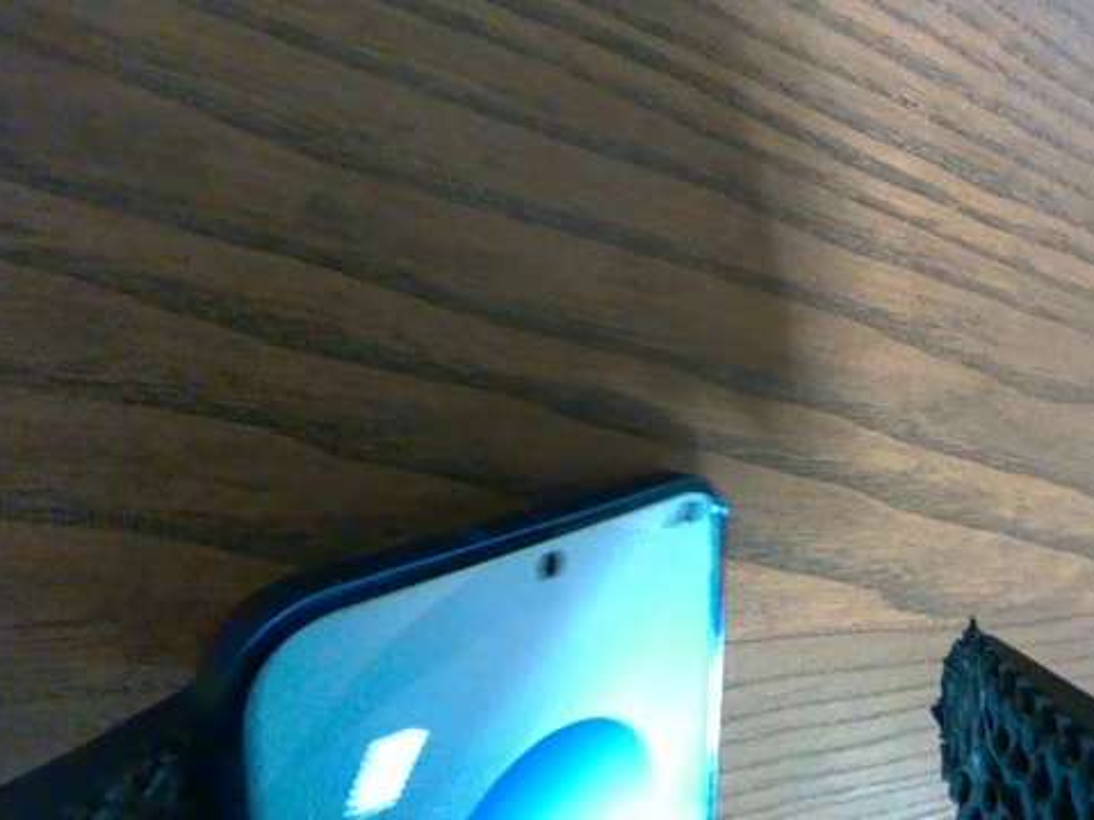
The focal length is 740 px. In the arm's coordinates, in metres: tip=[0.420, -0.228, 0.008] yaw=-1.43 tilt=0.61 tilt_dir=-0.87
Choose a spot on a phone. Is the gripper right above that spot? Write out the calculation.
Phone: at (468, 679)
Going straight down, the gripper lands at: (613, 655)
Error right in the picture ≈ -0.021 m
Error up in the picture ≈ 0.003 m
Picture right, in the arm's axes = (cos(yaw), sin(yaw)) = (cos(-1.43), sin(-1.43)) = (0.140, -0.990)
Picture up, in the arm's axes = (-sin(yaw), cos(yaw)) = (0.990, 0.140)
Move = error right * picture right + error up * picture up = -0.021 * (0.140, -0.990) + 0.003 * (0.990, 0.140) = (0.000, 0.021) m
New position = tip + move = (0.420, -0.228) + (0.000, 0.021) = (0.420, -0.207) m
Distance to move = sqrt(0.000^2 + 0.021^2) = 0.021 m
Lined up (within 0.02 m)? 0.021 >= 0.02, so no
